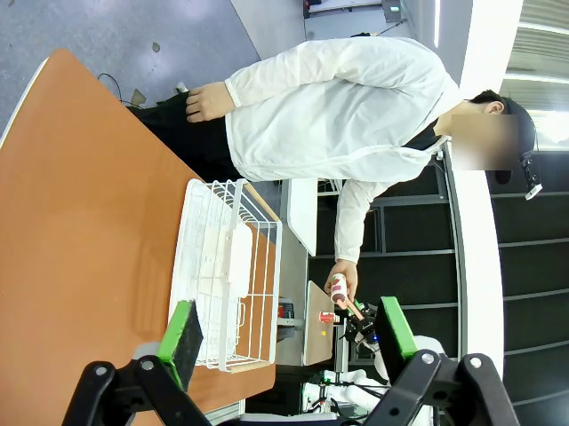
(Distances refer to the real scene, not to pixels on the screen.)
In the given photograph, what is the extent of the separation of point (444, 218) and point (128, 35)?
4.022 meters

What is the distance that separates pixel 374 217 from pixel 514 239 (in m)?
1.948

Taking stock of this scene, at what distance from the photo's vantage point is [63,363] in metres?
0.354

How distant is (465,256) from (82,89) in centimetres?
412.3

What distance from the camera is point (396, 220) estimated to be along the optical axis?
13.567 ft

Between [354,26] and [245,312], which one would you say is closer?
[245,312]

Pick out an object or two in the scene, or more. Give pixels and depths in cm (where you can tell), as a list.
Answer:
- rack (223, 267)
- table (72, 223): 40.8 cm

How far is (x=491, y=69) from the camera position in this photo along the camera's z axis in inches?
90.57

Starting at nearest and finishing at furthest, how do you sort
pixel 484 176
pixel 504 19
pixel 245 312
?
1. pixel 245 312
2. pixel 504 19
3. pixel 484 176

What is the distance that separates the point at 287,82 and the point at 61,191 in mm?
555

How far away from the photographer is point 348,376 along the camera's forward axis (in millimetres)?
2488

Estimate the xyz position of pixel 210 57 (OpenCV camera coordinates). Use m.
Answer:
(-0.585, -1.272, 2.290)

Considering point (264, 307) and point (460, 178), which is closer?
point (264, 307)

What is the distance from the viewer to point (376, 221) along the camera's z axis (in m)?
4.210

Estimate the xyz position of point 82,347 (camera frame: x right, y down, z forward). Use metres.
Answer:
(-0.308, 0.198, 0.396)

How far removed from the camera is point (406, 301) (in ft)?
12.360

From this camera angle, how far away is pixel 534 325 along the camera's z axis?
118.39 inches

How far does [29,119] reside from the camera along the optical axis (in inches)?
12.90
